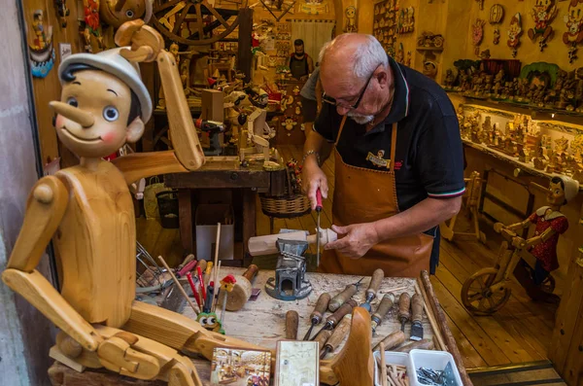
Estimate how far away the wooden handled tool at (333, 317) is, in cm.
148.9
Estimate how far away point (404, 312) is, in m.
1.539
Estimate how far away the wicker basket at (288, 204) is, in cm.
354.5
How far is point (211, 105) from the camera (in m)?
3.445
